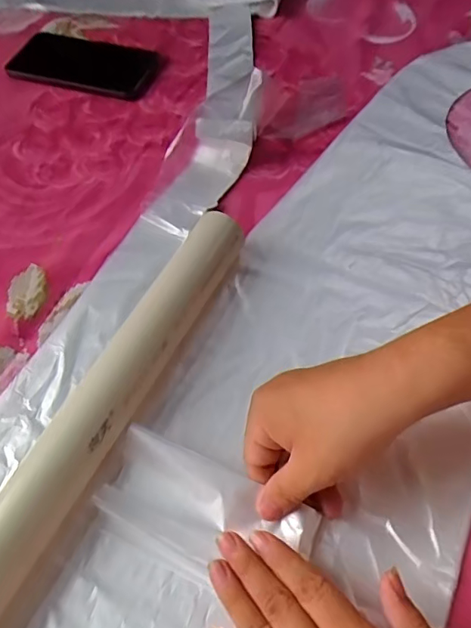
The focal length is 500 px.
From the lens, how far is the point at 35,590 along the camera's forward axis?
0.906ft

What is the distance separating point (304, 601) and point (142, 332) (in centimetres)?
18.0

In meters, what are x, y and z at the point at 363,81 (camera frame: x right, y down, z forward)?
(0.129, -0.235, 0.515)

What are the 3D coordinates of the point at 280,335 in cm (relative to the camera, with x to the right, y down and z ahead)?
(3.3, 1.6, 36.5)

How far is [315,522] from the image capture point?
293 mm

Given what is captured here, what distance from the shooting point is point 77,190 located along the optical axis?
45.6cm

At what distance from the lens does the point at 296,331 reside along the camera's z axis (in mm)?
366

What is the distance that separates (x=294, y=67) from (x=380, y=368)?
40.5cm

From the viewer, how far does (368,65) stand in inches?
20.94

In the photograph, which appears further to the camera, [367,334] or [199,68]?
[199,68]

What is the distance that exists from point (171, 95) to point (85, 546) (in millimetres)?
428

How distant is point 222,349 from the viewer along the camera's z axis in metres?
0.36

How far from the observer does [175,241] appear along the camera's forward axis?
0.41 m

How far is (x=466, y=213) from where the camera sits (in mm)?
412

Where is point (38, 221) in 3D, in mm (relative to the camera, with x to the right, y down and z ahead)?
(-170, -80, 435)

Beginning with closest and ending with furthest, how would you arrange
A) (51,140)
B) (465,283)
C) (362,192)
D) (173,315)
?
1. (173,315)
2. (465,283)
3. (362,192)
4. (51,140)

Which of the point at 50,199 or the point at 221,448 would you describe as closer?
the point at 221,448

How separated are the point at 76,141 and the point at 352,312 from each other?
0.32 meters

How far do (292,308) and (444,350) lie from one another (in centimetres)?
14.6

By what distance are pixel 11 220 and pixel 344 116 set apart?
324 mm

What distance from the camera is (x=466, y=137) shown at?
0.46 m

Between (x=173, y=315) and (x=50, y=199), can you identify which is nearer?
(x=173, y=315)

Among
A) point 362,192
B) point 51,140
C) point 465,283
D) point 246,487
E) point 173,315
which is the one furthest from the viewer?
point 51,140
